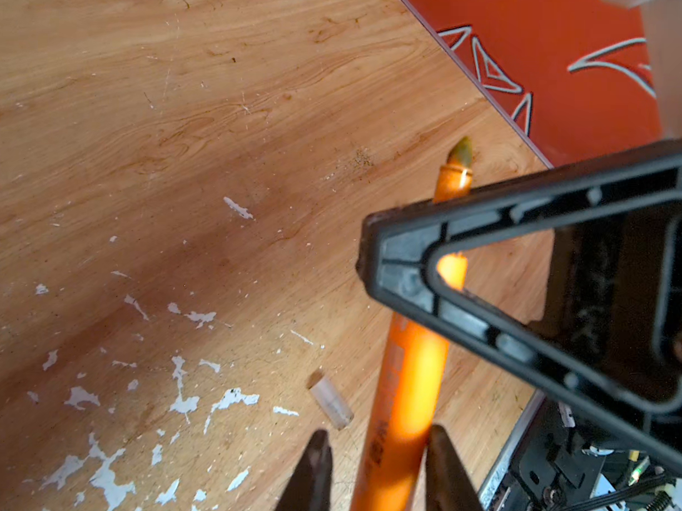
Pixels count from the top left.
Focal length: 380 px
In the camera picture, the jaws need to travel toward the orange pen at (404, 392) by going up.
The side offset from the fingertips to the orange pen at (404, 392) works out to 0.8 cm to the right.
